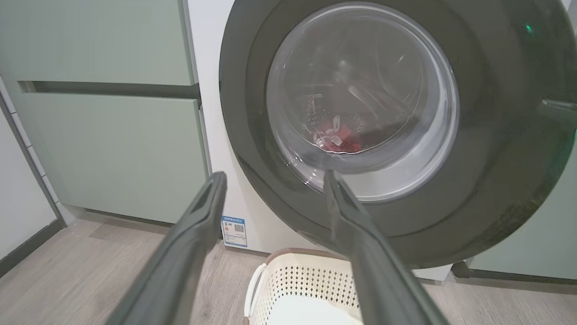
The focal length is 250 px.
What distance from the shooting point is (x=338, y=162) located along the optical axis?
55.0cm

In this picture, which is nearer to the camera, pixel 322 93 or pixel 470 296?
pixel 322 93

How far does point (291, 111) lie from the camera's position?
1.672 ft

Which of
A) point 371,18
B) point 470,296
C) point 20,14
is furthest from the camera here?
point 470,296

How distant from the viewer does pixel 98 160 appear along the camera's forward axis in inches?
26.55

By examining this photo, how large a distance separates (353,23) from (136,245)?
876 mm

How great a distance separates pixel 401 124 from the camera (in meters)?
0.48

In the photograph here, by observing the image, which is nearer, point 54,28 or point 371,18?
point 371,18

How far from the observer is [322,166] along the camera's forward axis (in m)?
0.55

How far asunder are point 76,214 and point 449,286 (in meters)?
1.23

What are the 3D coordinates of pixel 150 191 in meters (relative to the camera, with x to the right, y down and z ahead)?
(-0.386, 0.080, 0.691)

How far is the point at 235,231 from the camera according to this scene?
705 mm

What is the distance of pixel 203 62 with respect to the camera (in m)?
0.46

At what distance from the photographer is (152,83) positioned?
0.51m

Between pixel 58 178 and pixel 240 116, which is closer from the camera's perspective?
pixel 240 116

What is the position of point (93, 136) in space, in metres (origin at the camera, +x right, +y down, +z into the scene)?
(-0.513, -0.067, 0.630)

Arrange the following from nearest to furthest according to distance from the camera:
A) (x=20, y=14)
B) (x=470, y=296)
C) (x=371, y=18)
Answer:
(x=371, y=18)
(x=20, y=14)
(x=470, y=296)

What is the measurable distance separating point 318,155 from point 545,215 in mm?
483

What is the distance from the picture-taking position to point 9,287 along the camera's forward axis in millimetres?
660

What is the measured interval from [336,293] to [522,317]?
45.3 cm

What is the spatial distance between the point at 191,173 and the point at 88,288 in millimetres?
449

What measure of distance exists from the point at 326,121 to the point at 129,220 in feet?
2.68

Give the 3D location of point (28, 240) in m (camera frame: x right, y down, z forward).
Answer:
(-0.842, 0.255, 0.761)
